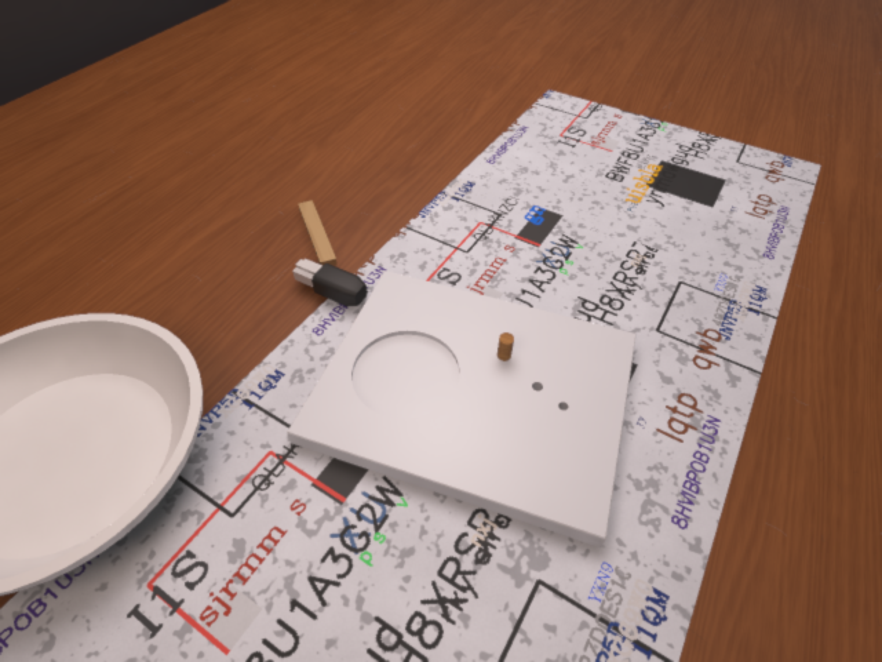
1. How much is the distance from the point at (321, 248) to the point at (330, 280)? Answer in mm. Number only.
40
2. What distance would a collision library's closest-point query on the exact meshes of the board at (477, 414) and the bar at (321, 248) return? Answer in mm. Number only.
34
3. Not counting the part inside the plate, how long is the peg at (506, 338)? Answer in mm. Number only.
13
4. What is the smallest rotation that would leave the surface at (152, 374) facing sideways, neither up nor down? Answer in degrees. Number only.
47
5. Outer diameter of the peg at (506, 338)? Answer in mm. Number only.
7
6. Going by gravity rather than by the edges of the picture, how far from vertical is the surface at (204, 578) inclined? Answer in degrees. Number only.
90
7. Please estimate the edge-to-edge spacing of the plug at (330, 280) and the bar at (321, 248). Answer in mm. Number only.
6
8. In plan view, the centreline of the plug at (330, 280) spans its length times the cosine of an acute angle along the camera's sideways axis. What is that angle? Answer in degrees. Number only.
29
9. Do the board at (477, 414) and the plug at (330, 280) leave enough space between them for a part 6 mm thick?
no
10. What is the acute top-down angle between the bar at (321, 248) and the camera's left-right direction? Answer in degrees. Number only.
68
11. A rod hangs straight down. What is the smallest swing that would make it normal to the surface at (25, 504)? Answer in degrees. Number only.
0
